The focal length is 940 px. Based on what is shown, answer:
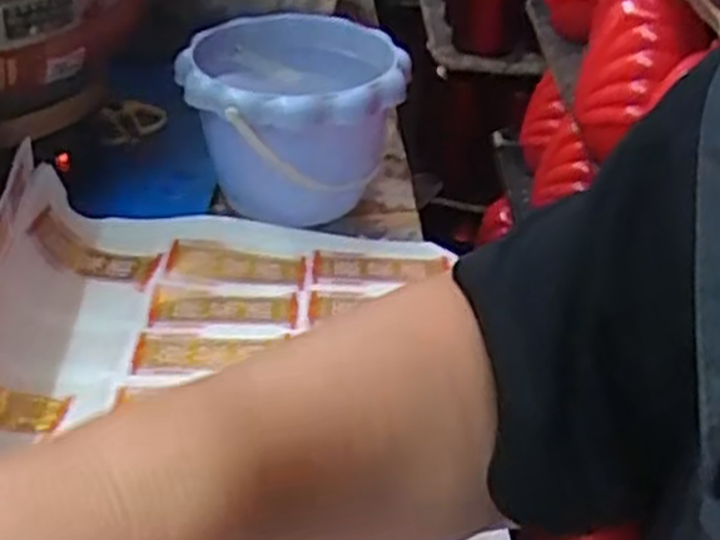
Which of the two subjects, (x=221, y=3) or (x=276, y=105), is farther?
(x=221, y=3)

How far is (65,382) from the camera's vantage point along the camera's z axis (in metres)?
0.534

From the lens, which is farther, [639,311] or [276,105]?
[276,105]

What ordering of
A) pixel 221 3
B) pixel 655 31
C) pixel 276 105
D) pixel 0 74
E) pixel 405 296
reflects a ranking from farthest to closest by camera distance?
pixel 221 3
pixel 655 31
pixel 276 105
pixel 0 74
pixel 405 296

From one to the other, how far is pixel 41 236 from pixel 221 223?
0.127m

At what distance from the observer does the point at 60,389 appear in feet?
1.745

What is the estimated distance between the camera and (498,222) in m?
1.278

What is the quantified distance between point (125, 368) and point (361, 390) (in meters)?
0.301

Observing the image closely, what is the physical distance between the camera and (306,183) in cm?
66.2

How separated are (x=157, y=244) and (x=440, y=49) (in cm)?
79.8

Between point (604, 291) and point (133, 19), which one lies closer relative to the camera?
point (604, 291)

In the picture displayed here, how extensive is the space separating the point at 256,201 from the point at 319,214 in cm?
4.8

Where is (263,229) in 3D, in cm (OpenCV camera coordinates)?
(-7.0, -2.9, 67.8)

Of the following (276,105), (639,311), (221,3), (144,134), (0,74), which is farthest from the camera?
(221,3)

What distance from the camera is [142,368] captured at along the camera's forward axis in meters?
0.548

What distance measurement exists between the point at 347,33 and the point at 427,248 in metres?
0.182

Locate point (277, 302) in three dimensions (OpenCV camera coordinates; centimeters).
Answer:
(-5.4, 2.1, 61.1)

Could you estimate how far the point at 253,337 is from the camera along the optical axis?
583mm

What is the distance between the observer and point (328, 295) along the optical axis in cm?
62.0

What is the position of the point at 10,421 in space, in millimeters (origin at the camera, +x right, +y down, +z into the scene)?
(-188, 82, 499)

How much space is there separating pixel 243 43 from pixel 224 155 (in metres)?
0.106

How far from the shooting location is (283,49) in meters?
0.715

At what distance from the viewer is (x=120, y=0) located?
0.655m
